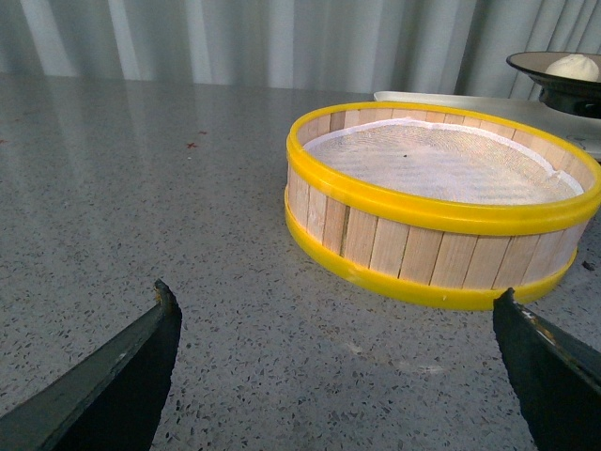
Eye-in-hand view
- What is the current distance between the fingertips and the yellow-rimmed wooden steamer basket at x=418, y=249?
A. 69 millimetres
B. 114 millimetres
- B
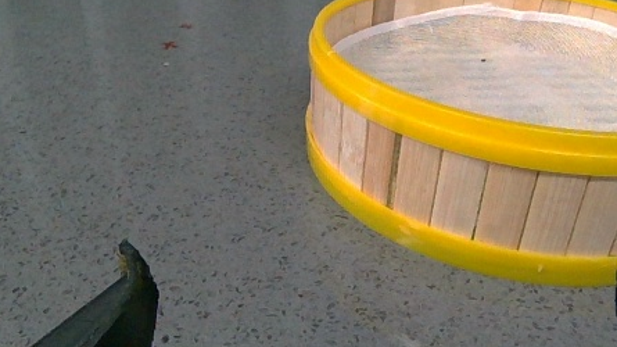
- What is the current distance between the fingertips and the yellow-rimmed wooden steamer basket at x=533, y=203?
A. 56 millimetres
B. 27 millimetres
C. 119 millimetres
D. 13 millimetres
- C
